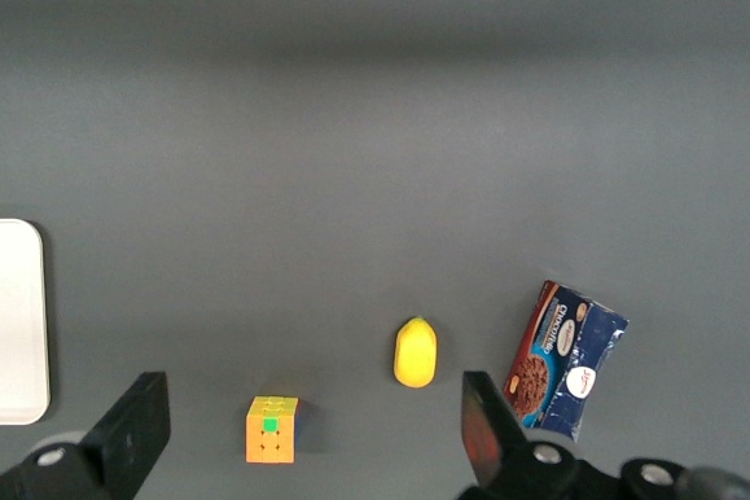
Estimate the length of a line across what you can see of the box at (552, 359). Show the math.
True size ~ 9.1 cm
Opposite edges: (519, 344), (595, 378)
Size in the image = sqrt((595 - 519)**2 + (378 - 344)**2) = 83 px
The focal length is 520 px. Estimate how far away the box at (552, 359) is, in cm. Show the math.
Distance from the camera = focal length * true size / size in the image = 520 * 9.1 / 83 = 57.0 cm
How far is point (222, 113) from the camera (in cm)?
60.9
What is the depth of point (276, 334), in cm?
62.6
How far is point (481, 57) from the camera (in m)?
0.597
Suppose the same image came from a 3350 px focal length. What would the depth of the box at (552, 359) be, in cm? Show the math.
Distance from the camera = focal length * true size / size in the image = 3350 * 9.1 / 83 = 367.3 cm
